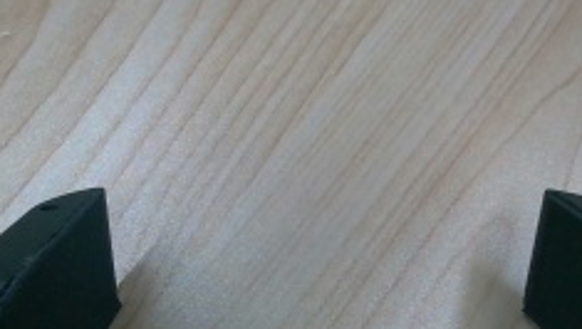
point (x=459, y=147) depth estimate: 12 centimeters
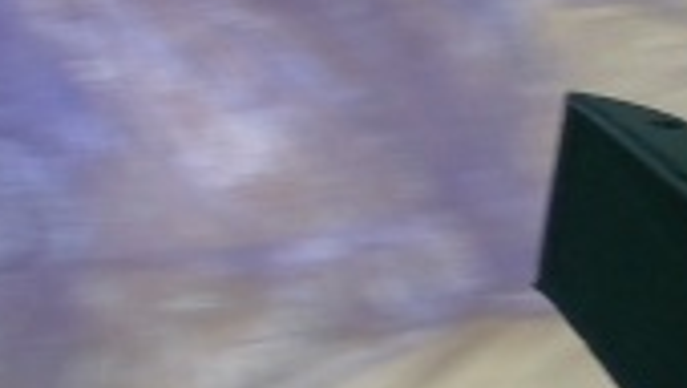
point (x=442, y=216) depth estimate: 19 centimeters
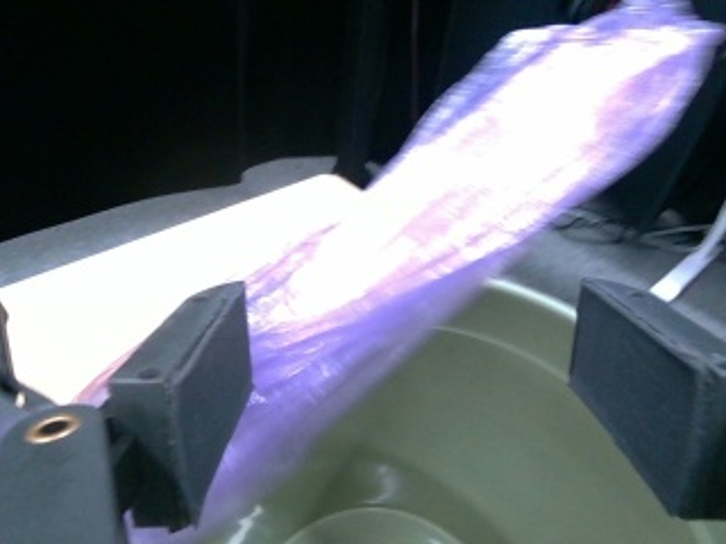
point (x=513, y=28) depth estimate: 144 centimeters
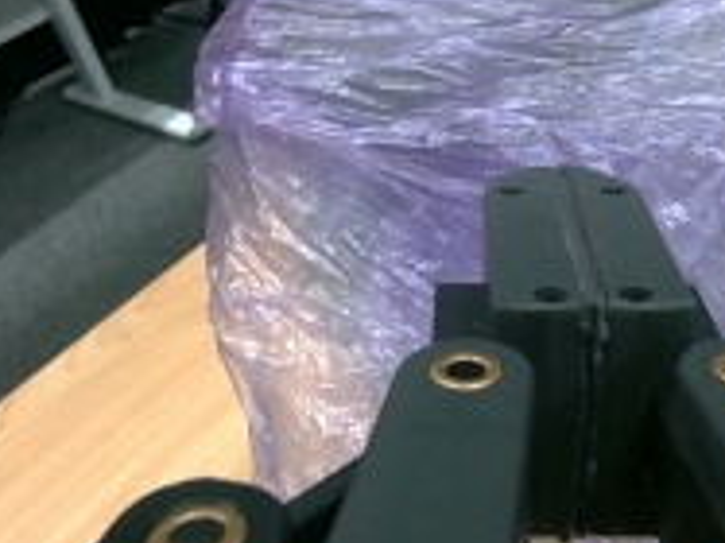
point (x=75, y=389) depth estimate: 46 centimeters
